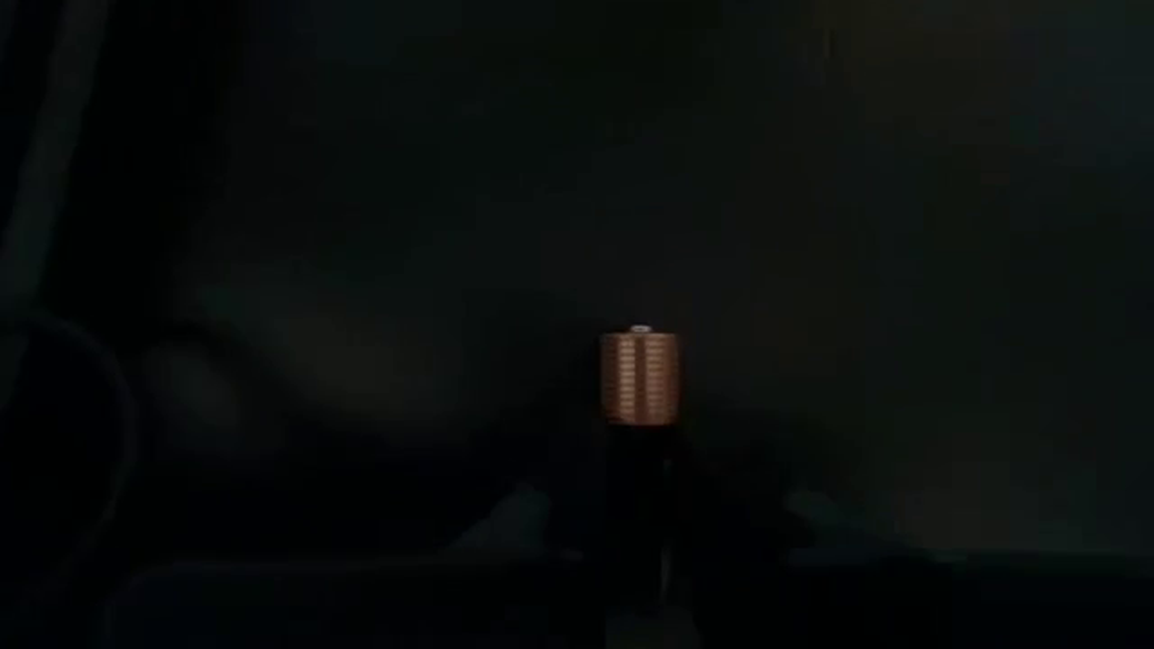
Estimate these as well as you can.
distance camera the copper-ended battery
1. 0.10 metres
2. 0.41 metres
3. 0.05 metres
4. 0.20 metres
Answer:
1
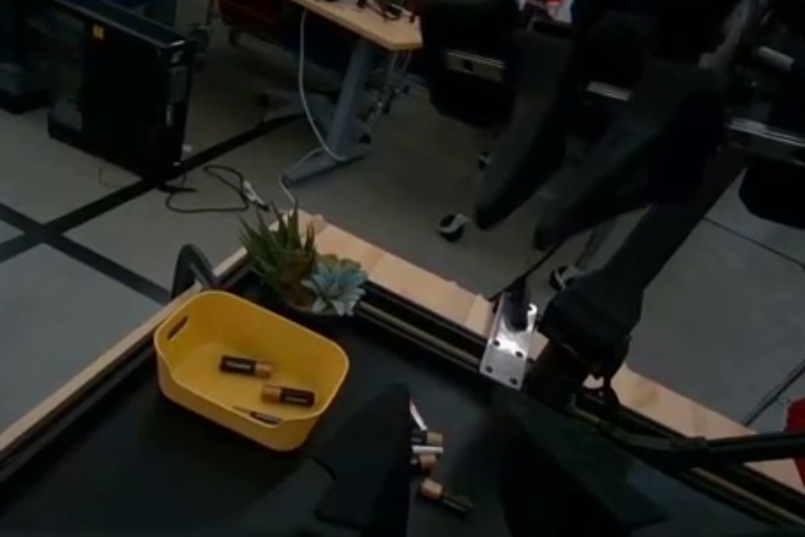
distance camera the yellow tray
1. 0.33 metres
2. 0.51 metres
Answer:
2
